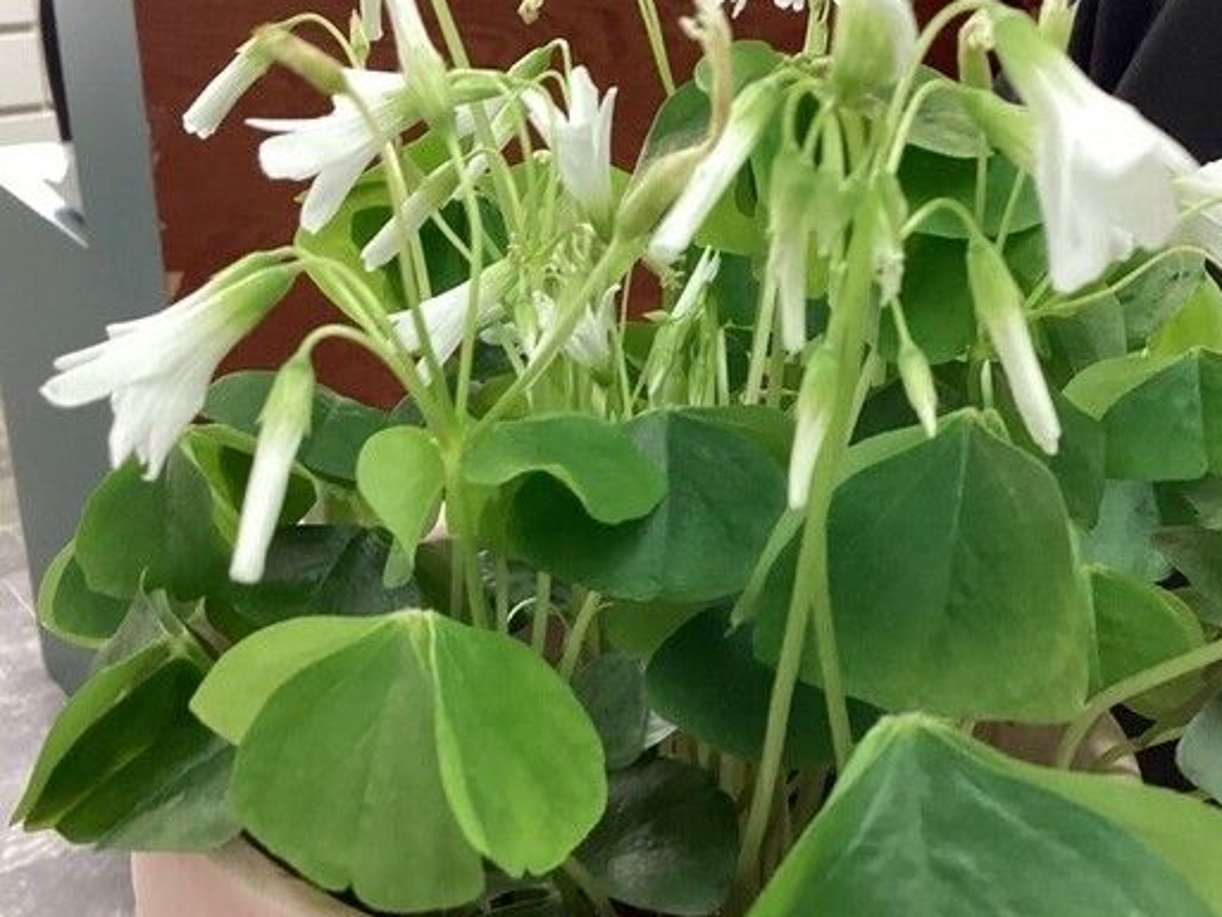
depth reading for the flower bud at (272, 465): 13.6 inches.
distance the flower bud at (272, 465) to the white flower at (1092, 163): 4.5 inches.
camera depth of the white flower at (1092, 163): 12.2 inches.
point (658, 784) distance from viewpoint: 16.8 inches.
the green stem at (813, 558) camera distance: 13.9 inches.
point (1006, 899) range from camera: 13.2 inches.
